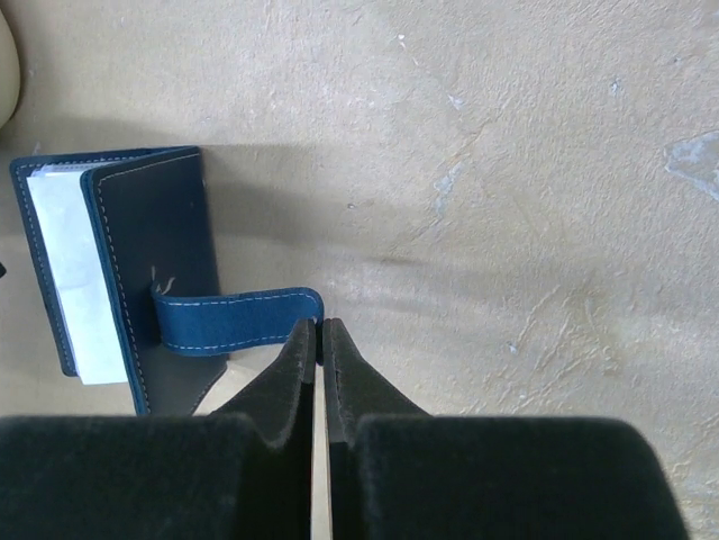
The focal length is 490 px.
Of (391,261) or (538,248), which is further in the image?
(391,261)

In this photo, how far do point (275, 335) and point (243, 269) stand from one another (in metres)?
0.06

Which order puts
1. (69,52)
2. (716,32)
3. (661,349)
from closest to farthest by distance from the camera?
(716,32), (661,349), (69,52)

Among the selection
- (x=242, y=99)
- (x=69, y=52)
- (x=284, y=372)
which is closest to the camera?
(x=284, y=372)

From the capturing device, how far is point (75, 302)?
193mm

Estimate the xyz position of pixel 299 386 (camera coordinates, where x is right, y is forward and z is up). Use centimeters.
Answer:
(-1.1, 9.1, -2.2)

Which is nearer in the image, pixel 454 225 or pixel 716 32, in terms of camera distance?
pixel 716 32

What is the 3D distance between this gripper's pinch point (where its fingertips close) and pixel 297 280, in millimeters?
61

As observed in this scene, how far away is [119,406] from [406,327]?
19.1 centimetres

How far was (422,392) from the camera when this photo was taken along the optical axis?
0.20 metres

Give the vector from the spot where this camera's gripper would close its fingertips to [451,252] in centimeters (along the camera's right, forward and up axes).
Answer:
(4.5, 3.2, 2.4)

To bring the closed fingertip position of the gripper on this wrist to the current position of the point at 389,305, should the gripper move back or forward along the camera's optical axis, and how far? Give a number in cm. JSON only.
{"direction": "forward", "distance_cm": 4.7}

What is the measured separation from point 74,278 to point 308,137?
0.362ft

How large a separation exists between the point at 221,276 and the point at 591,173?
15.3 centimetres

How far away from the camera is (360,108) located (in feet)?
0.57

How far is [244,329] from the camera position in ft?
0.53

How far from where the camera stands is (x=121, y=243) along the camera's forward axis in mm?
154

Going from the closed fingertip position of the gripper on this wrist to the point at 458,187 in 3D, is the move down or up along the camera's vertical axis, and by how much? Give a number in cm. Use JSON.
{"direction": "up", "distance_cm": 4.6}

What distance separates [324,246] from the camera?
198mm

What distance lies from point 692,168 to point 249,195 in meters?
0.15

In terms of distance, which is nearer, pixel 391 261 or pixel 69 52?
pixel 391 261

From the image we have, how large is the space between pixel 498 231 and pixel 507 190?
14 mm

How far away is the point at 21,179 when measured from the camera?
0.19m

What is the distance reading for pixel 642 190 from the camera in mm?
154

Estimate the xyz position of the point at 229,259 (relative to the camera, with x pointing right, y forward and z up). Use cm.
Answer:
(-5.9, 21.6, 0.5)

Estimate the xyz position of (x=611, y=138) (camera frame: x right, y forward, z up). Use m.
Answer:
(0.076, 0.152, 0.039)

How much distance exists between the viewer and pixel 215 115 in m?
0.20
